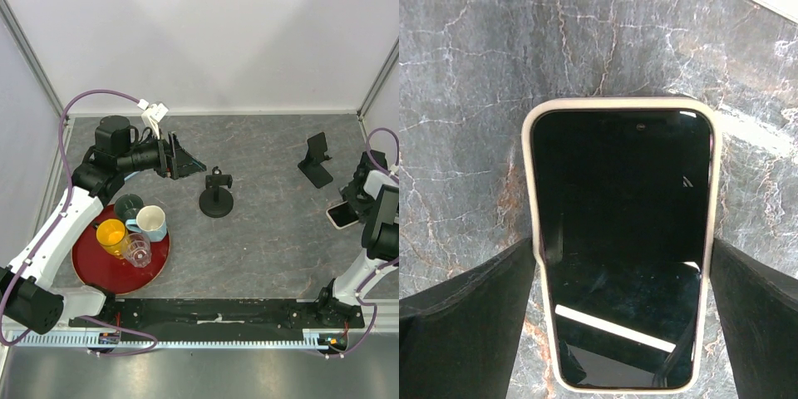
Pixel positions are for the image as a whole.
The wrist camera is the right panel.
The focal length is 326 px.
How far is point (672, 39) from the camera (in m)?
0.12
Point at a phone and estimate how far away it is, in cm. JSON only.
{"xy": [620, 241], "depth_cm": 13.5}
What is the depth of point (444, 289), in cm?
8.9
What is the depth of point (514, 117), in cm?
13.0
